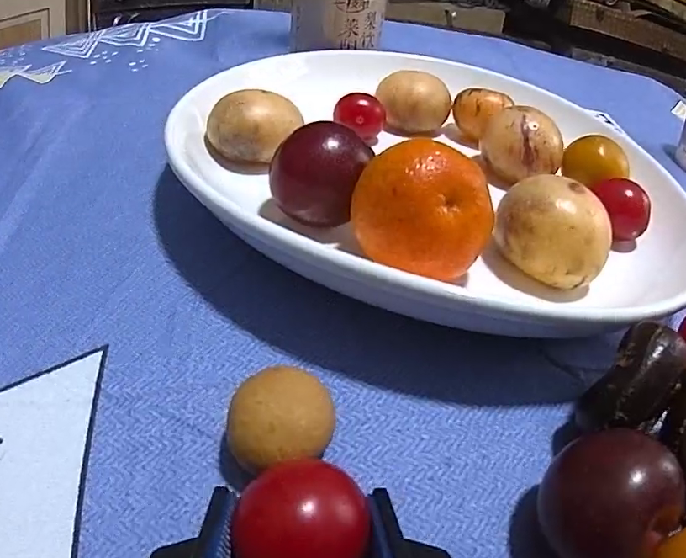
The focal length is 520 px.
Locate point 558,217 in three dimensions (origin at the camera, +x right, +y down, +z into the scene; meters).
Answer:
(0.074, -0.024, 0.168)

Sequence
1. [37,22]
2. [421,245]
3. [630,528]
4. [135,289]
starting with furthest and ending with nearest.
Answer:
[37,22] > [135,289] > [421,245] > [630,528]

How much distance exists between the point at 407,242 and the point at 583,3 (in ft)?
4.27

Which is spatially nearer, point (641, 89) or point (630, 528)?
point (630, 528)

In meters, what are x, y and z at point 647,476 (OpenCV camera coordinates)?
(0.072, 0.041, 0.098)

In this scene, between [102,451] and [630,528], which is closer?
[630,528]

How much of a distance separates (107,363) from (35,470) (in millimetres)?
42

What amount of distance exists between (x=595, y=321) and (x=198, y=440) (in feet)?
0.38

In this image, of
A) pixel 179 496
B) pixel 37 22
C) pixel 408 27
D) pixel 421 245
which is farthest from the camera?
pixel 37 22

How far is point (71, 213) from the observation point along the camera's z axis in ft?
0.69

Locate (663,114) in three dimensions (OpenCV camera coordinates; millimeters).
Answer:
(354, -199, 476)

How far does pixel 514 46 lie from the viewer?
52.9 cm

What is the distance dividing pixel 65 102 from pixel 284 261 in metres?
0.27

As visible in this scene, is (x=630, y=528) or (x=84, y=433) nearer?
(x=630, y=528)

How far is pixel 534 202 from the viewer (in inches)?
6.81

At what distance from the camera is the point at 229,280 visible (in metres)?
0.18

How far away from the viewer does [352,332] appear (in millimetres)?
169

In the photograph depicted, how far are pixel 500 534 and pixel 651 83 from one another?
2.194ft

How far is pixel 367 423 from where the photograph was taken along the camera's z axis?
143 millimetres

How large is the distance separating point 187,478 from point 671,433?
13.5cm

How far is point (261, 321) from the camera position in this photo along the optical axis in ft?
0.56

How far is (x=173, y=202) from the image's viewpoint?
0.22 meters

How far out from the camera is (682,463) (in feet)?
0.37
